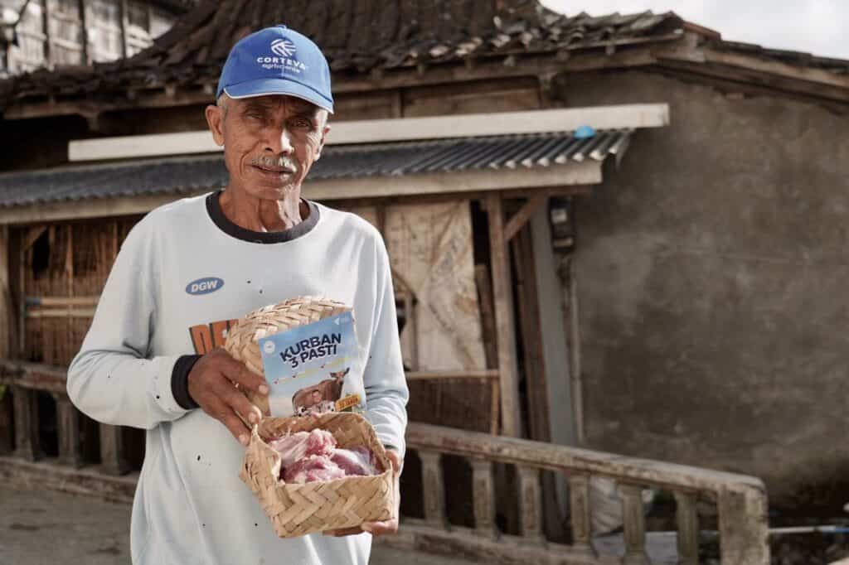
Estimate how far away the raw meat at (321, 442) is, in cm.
193.2
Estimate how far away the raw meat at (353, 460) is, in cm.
196.8
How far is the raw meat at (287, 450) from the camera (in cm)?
192.5
